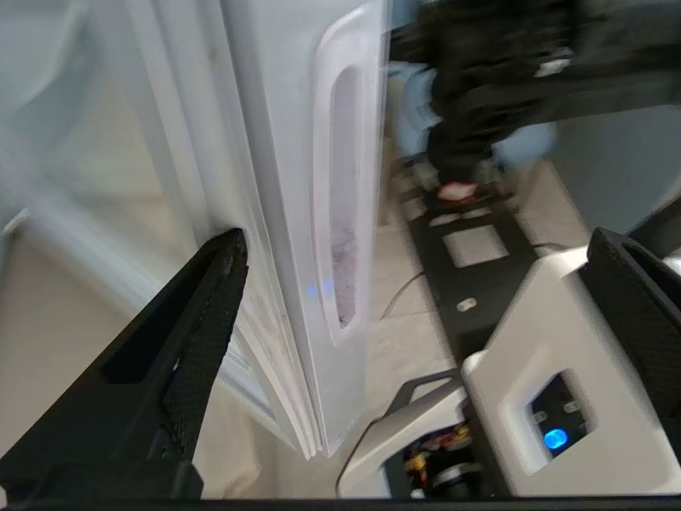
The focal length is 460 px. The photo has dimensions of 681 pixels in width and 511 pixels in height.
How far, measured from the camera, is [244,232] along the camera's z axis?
12.6 centimetres

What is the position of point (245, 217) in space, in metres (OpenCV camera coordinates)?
(-0.024, -0.010, 0.123)

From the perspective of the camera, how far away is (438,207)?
60.5 cm

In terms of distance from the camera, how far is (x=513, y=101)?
18.19 inches

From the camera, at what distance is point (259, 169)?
114 mm

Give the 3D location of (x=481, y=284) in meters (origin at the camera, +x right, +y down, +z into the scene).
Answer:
(0.174, 0.036, 0.553)

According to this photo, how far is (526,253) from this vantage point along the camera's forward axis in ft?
1.887

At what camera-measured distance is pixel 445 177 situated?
0.575 metres

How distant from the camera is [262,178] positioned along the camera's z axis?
11.5cm

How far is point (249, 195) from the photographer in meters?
0.118

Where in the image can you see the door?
(279,178)
